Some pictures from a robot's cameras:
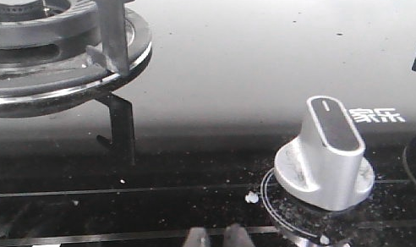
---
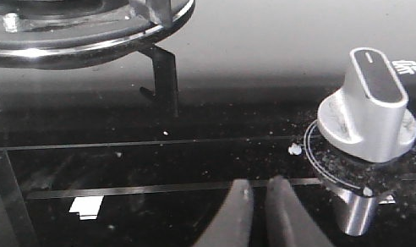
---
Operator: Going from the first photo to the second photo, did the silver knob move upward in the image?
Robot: yes
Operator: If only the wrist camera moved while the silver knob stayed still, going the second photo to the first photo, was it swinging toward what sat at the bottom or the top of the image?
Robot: the top
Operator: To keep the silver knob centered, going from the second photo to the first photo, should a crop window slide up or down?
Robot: down
